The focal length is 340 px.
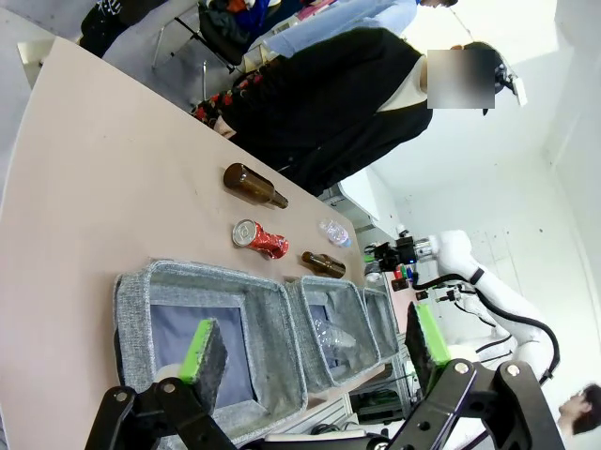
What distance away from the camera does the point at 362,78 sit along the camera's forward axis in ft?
2.798

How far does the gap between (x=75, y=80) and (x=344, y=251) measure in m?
0.951

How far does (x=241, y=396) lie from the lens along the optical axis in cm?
49.2

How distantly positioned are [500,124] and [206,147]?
3.210 m

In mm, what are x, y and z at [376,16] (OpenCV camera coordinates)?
(304, -859, 1158)

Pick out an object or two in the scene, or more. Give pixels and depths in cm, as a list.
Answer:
- Bottle bin (128, 320): 32.8 cm

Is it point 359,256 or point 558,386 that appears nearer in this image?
point 359,256

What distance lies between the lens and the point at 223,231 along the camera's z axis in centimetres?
60.6

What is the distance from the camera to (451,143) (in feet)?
10.148

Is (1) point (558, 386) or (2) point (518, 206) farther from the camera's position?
(2) point (518, 206)

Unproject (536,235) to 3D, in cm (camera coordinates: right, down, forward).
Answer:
(239.3, 5.8, 287.3)

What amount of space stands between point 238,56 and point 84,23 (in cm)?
107.8

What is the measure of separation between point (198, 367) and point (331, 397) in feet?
2.438

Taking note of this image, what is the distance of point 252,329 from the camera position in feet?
1.852

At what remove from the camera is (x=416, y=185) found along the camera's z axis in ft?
11.739

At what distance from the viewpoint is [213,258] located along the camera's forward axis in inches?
21.92

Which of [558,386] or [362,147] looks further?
[558,386]

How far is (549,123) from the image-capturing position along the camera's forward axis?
9.049 ft
